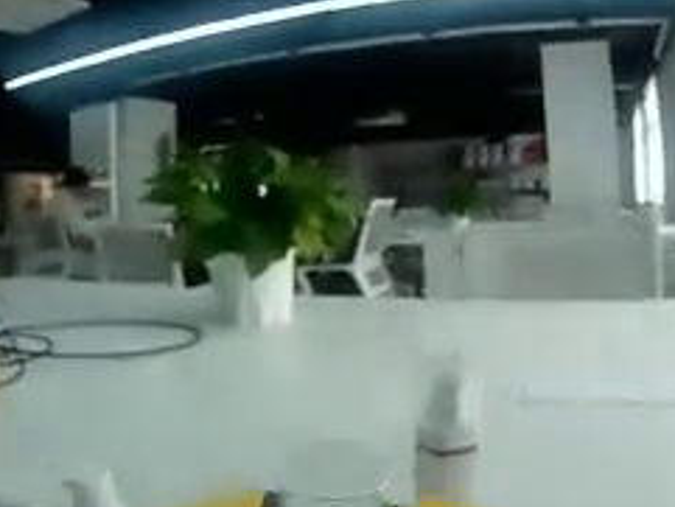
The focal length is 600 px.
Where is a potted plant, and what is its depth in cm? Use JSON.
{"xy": [259, 211], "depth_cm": 93.5}
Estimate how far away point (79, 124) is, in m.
5.39
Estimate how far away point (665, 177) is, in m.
4.98
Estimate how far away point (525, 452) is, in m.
0.44
